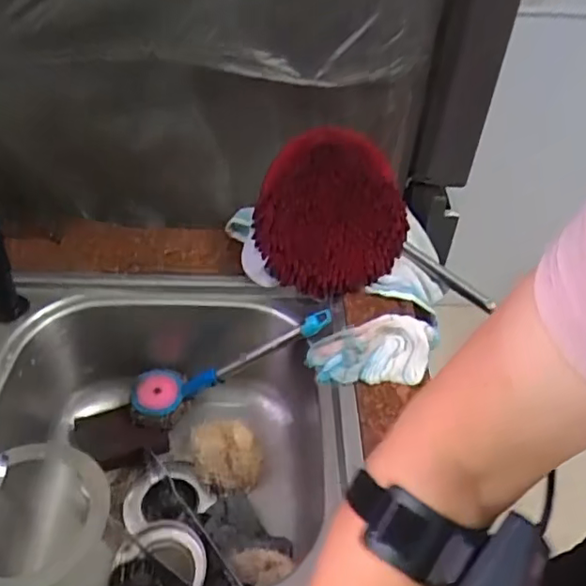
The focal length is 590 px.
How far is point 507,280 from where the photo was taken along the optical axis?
83.1 cm

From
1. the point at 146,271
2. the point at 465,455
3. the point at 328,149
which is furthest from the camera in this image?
the point at 146,271

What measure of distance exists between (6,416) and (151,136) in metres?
0.401

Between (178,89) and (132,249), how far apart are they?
0.689 ft

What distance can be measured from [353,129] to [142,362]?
1.275 feet

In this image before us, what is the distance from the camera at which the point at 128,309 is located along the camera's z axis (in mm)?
695

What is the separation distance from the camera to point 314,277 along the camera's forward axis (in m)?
0.673

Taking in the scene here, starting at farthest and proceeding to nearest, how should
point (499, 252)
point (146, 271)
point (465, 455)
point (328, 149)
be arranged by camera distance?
1. point (499, 252)
2. point (146, 271)
3. point (328, 149)
4. point (465, 455)

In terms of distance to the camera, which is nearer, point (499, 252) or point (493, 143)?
point (493, 143)

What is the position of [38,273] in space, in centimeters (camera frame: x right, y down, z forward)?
(-29.9, -2.3, 68.9)

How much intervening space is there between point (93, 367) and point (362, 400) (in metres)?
0.353

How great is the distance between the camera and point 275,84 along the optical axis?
0.660m

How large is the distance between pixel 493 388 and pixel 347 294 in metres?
0.416

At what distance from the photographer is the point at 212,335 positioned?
0.734 m

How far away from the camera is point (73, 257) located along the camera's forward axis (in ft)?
2.307

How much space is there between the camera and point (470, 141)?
710 millimetres

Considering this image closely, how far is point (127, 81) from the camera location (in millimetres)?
662

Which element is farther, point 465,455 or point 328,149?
point 328,149

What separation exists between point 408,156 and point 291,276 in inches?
8.37

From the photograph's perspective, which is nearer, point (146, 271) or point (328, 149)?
point (328, 149)

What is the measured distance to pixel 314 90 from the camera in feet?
2.220

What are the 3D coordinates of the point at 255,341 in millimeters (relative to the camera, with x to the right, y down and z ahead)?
(-47, 61, 734)

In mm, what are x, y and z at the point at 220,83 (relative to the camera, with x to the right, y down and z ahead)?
(-79, -229, 638)
